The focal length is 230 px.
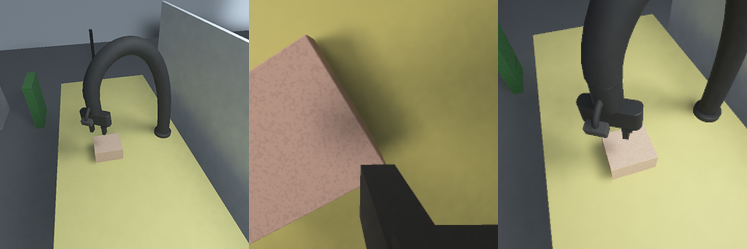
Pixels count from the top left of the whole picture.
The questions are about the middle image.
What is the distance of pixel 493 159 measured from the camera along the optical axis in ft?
0.873

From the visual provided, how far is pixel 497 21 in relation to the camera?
0.223 meters

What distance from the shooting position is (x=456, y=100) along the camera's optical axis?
24.0 cm

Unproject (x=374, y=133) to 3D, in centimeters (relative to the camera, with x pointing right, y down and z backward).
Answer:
(-0.1, 0.8, -23.7)

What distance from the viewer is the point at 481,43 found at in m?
0.227

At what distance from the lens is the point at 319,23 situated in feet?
0.641

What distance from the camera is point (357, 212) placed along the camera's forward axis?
0.860ft

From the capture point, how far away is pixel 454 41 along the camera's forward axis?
8.74 inches

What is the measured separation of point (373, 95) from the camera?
22.4cm

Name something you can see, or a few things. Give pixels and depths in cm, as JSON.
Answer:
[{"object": "box", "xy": [280, 137], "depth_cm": 15.7}]
